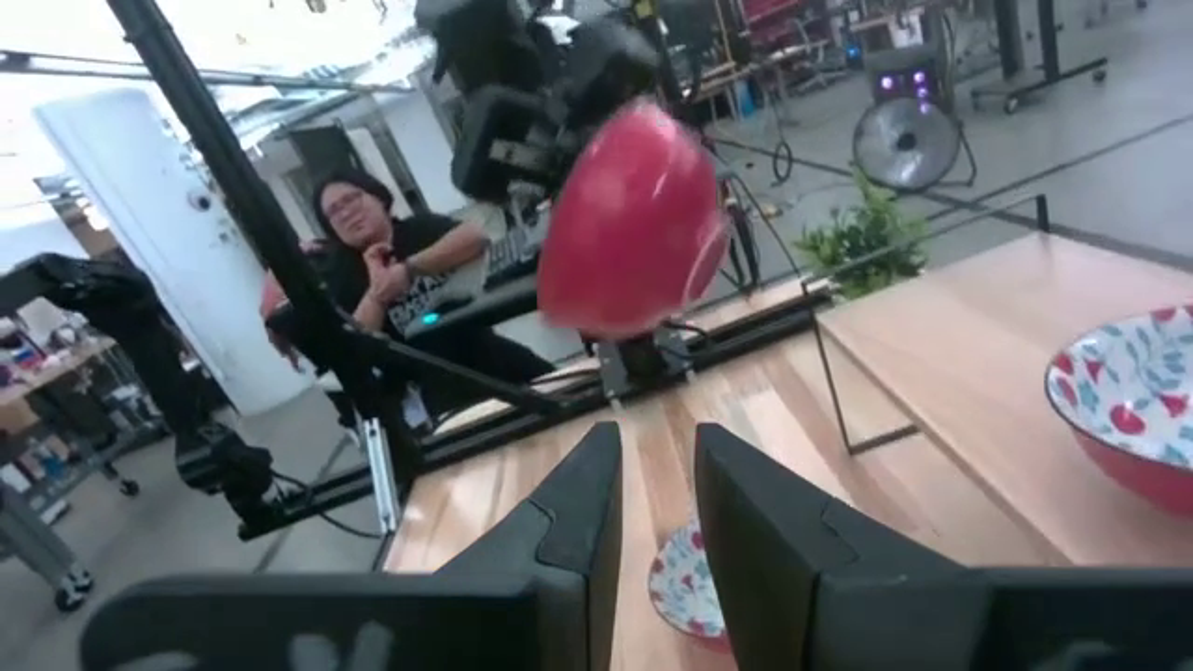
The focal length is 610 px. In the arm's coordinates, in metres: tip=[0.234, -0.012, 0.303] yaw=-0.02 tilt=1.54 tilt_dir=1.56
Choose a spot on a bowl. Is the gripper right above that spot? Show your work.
Bowl: pixel (1115, 379)
Going straight down, the gripper lands: below the picture
Error right in the picture ≈ 0.196 m
Error up in the picture ≈ 0.153 m
Picture right, in the arm's axes = (cos(yaw), sin(yaw)) = (cos(-0.02), sin(-0.02)) = (1.000, -0.020)
Picture up, in the arm's axes = (-sin(yaw), cos(yaw)) = (0.020, 1.000)
Move = error right * picture right + error up * picture up = 0.196 * (1.000, -0.020) + 0.153 * (0.020, 1.000) = (0.199, 0.149) m
New position = tip + move = (0.234, -0.012) + (0.199, 0.149) = (0.433, 0.137) m
Length of the move = sqrt(0.199^2 + 0.149^2) = 0.249 m
Lined up (within 0.02 m)? 0.249 >= 0.02, so no
